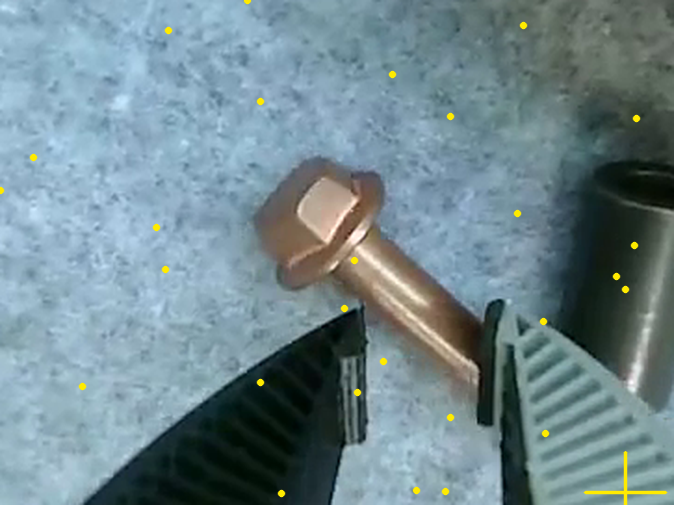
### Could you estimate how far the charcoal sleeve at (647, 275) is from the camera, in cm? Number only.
10.8

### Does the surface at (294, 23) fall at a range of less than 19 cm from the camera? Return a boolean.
True

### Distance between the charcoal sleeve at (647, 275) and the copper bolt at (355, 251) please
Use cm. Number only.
3.9

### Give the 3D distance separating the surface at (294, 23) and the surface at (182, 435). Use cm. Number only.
5.3

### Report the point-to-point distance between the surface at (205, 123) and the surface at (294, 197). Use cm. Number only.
1.6

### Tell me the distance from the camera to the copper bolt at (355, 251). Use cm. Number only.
11.8

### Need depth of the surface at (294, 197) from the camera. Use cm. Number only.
11.6

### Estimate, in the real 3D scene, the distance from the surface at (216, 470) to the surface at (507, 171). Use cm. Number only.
5.5

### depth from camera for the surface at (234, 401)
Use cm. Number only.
10.6

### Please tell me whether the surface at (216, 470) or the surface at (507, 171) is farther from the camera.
surface at (507, 171)

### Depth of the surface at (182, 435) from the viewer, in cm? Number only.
10.1

